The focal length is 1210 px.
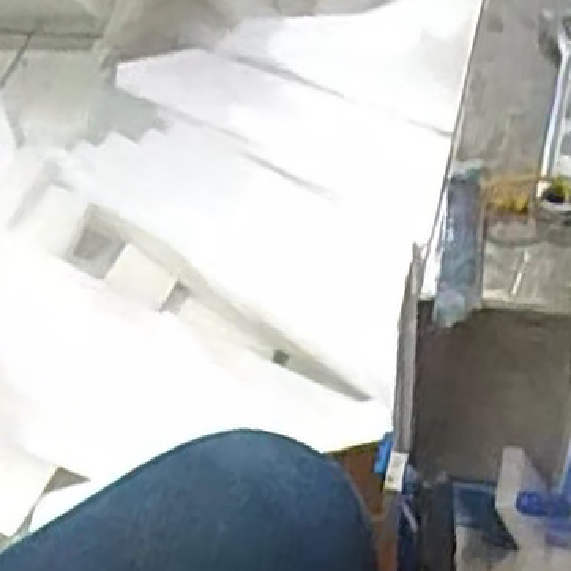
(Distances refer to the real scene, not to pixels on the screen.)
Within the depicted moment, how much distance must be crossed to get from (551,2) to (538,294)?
219 millimetres

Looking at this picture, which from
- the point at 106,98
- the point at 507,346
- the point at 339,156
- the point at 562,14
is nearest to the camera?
the point at 507,346

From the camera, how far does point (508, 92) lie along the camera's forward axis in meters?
0.620

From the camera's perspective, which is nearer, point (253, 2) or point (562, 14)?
point (562, 14)

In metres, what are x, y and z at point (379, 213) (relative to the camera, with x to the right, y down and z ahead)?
(0.098, -0.074, 1.309)

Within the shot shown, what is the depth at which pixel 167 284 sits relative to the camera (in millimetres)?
1416

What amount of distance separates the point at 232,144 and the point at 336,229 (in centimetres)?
19.5

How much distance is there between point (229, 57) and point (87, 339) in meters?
0.499

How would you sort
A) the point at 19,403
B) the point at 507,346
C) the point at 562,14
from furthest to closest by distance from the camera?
the point at 19,403
the point at 562,14
the point at 507,346

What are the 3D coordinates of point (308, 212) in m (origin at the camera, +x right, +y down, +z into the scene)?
(0.024, -0.079, 1.346)

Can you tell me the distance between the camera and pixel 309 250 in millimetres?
1319

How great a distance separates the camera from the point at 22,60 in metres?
1.940

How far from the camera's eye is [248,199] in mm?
1395

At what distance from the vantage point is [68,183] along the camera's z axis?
52.14 inches

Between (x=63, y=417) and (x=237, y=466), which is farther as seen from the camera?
(x=63, y=417)

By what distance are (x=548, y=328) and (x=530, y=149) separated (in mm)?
117

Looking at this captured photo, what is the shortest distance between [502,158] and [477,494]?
0.159m

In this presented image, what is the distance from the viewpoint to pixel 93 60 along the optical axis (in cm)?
187.5

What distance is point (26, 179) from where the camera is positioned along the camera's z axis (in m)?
1.572

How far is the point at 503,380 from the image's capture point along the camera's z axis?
530 mm

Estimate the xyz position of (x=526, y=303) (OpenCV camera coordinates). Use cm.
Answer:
(9.7, 0.8, 50.2)

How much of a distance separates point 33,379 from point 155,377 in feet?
0.400
